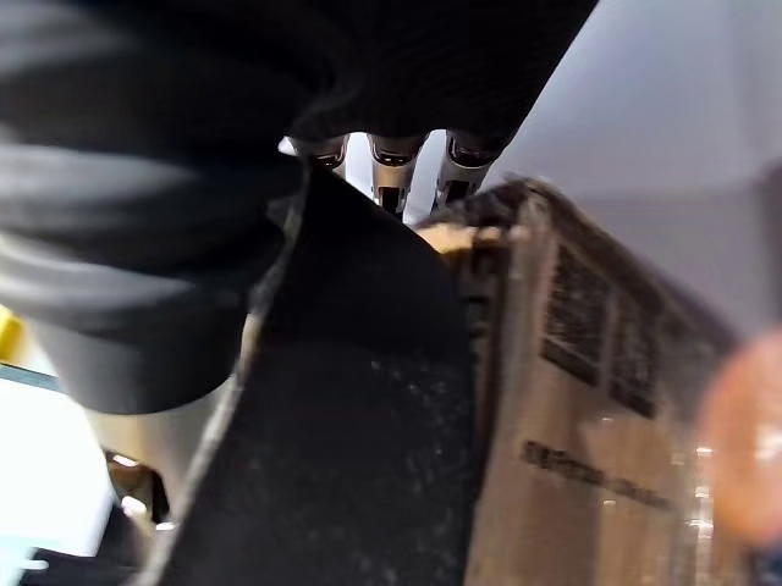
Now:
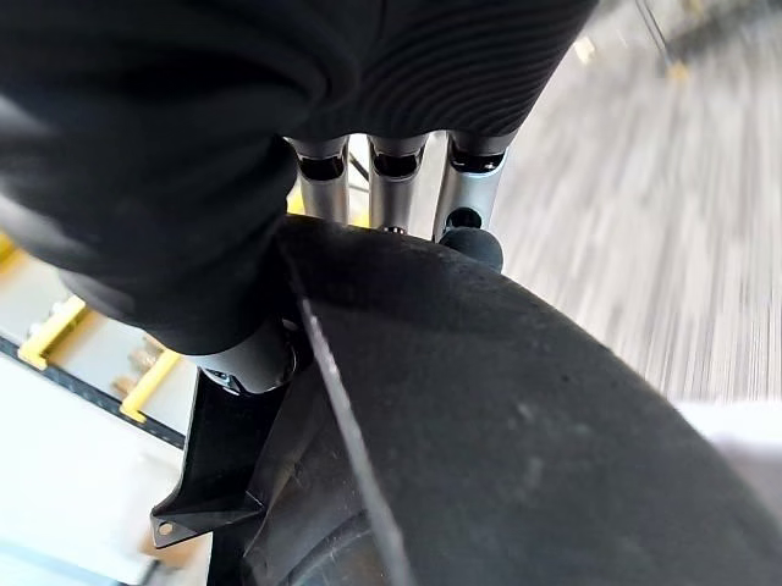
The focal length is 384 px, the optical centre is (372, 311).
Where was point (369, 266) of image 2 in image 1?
moved
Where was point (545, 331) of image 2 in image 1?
on the gripper
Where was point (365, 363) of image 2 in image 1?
moved
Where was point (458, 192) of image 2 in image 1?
moved
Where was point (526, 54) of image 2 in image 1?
on the gripper
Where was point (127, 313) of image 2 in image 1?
on the gripper
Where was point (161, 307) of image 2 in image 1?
on the gripper
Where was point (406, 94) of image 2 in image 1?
on the gripper
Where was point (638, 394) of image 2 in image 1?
on the gripper
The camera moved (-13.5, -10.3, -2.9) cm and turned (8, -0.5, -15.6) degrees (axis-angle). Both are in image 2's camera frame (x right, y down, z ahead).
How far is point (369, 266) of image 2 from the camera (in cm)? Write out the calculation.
Match in image 1: it moved, so can't triangulate
Depth by eye: about 7.9 cm
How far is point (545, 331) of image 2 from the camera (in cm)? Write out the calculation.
Match in image 1: it moves with the camera, so can't triangulate
Depth by eye: about 7.0 cm
